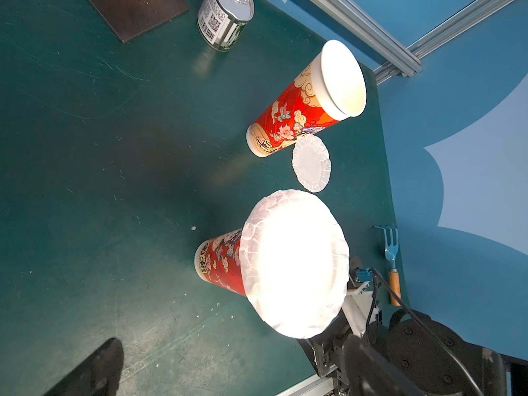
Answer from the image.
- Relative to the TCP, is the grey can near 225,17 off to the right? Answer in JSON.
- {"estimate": false}
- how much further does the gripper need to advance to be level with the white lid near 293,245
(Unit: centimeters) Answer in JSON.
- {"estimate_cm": 8.7}
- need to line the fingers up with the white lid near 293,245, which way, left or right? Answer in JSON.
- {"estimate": "right"}
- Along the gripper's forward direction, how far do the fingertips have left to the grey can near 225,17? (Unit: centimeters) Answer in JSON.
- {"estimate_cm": 36.5}
